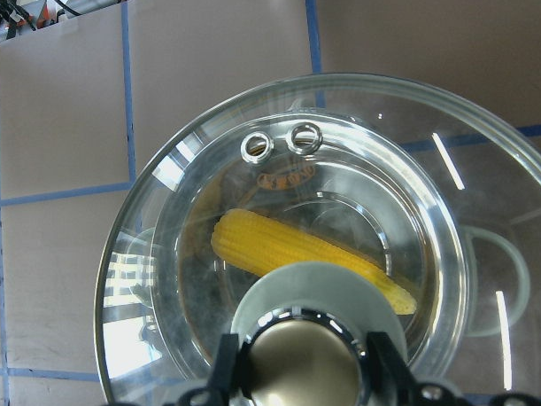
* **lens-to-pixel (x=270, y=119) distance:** 21.3 cm
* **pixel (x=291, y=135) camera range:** 21.7 cm
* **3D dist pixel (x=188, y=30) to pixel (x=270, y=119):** 33.8 cm
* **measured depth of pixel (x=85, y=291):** 53.2 cm
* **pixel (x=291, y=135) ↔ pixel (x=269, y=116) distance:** 1.5 cm
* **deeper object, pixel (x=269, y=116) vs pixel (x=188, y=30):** Pixel (x=188, y=30)
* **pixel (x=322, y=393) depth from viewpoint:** 13.0 cm
